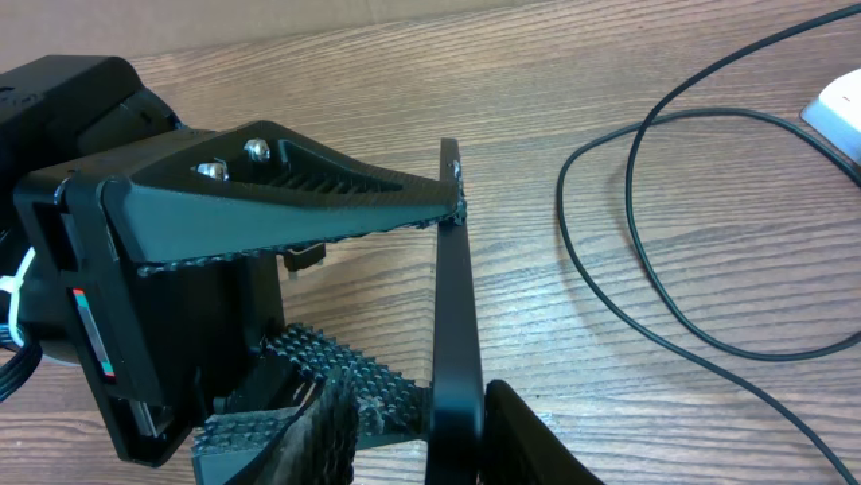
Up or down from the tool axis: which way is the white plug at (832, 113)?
Shift up.
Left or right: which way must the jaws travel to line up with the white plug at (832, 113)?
I'm going with right.
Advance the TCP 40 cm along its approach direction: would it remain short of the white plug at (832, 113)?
No
